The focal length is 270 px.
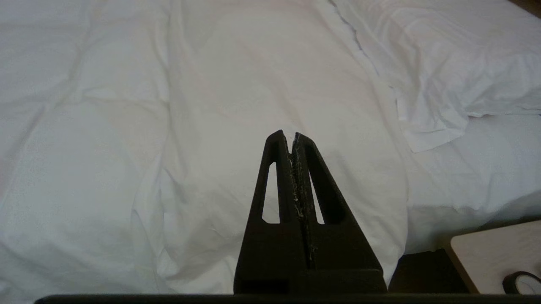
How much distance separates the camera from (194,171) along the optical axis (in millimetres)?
341

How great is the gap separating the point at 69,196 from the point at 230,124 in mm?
237

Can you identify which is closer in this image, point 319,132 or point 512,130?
point 319,132

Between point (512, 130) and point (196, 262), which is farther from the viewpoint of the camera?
point (512, 130)

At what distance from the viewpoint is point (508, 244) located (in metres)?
0.475

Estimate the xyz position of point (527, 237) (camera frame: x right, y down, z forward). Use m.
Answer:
(0.456, 0.153, 0.484)

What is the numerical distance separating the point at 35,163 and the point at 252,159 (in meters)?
0.313

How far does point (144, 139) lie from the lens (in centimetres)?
42.3

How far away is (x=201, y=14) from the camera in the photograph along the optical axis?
596mm

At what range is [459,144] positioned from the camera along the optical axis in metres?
0.507

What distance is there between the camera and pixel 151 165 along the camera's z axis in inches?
15.39

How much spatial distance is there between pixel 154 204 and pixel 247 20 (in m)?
0.399

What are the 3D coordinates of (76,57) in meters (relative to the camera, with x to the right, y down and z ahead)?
(-0.405, -0.197, 0.558)

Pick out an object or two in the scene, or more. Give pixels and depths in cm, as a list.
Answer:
- pale bedside table [494,253]: 46.4 cm
- duvet [237,85]: 43.2 cm

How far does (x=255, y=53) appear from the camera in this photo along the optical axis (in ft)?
1.577

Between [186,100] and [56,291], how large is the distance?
0.311 metres

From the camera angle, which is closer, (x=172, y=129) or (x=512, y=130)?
(x=172, y=129)

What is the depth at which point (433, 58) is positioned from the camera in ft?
1.718
